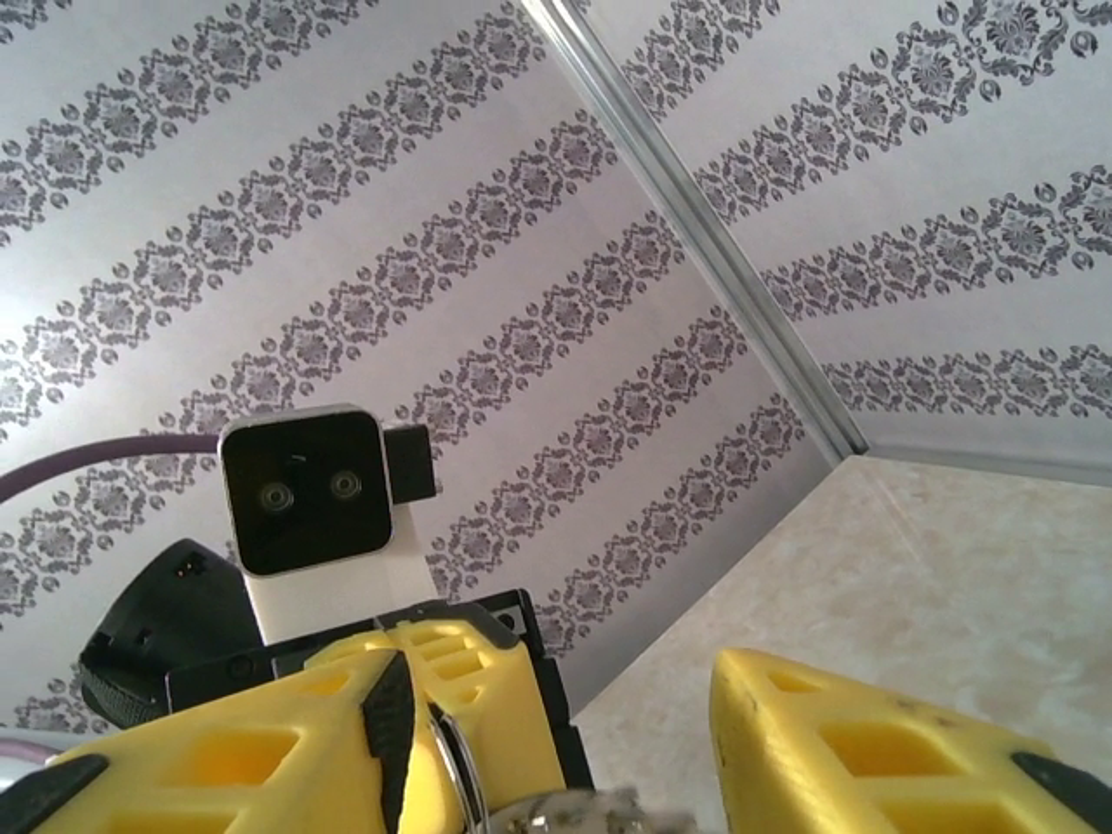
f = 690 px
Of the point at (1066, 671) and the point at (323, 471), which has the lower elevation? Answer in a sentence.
The point at (1066, 671) is lower.

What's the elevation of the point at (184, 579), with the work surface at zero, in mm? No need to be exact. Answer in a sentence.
Its height is 387 mm.

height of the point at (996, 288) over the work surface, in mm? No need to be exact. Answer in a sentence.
It's 165 mm up.

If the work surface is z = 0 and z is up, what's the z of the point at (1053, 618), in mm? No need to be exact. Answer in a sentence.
It's 0 mm up.

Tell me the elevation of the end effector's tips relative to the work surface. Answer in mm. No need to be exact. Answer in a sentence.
The drop is 352 mm.

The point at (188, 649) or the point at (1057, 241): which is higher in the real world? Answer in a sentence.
The point at (188, 649) is higher.

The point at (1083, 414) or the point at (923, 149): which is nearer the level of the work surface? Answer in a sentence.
It's the point at (1083, 414).

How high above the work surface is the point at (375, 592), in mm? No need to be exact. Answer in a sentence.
Its height is 354 mm.

